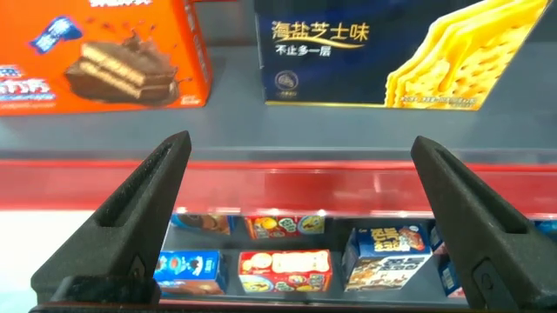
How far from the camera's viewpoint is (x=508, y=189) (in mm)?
184

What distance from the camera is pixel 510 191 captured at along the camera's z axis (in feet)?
0.60
